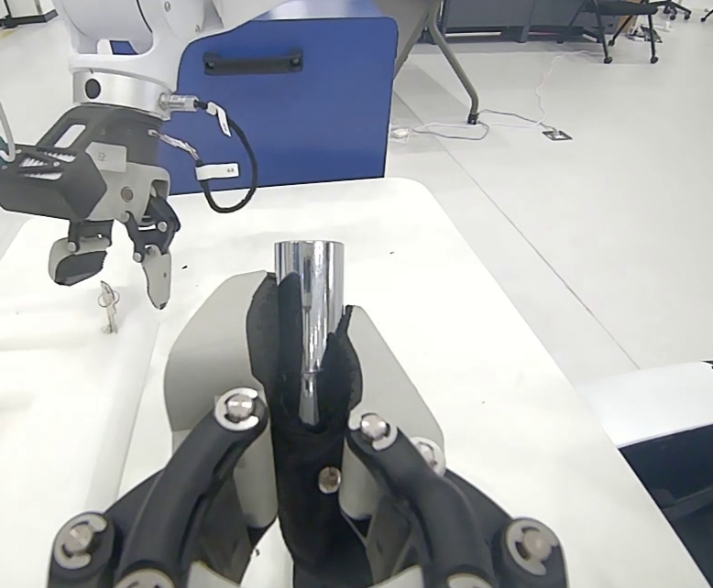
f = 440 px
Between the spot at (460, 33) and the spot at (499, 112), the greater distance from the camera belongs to the spot at (460, 33).
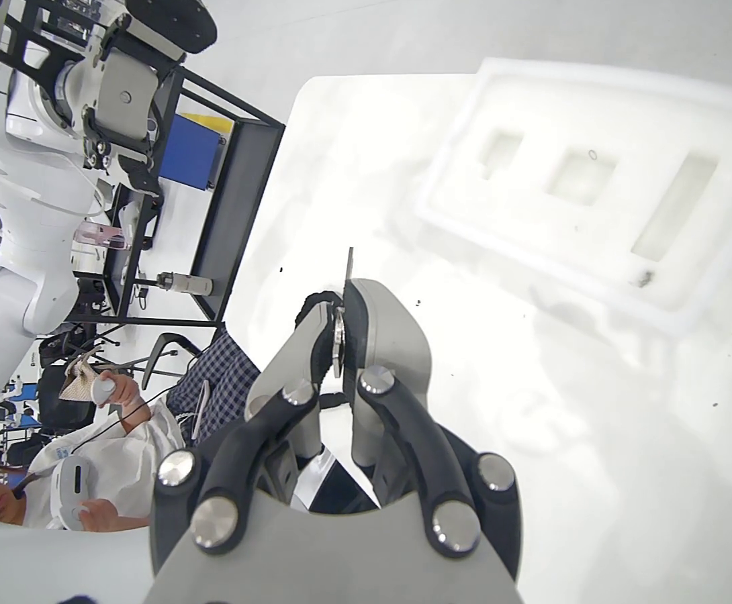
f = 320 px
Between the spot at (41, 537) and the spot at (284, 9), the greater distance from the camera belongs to the spot at (284, 9).
